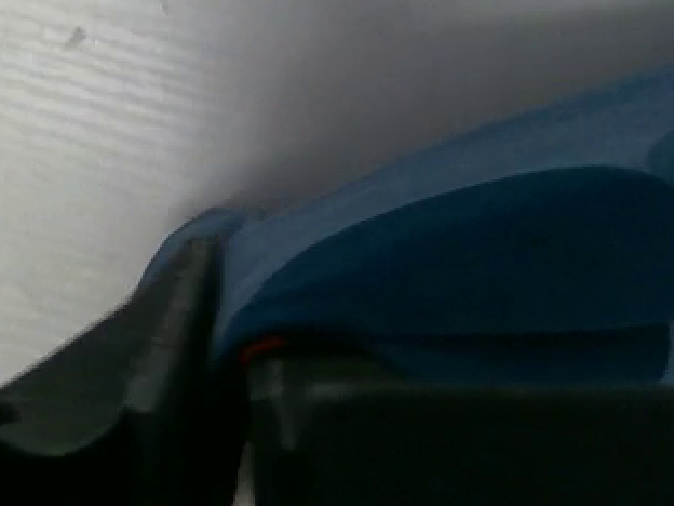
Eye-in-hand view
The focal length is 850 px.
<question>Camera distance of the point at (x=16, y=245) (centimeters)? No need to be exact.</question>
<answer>18 cm</answer>
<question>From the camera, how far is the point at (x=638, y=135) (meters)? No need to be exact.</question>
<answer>0.15 m</answer>
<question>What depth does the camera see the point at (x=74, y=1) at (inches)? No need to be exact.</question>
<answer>6 in</answer>
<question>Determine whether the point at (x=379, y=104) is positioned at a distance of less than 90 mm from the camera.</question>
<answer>no</answer>
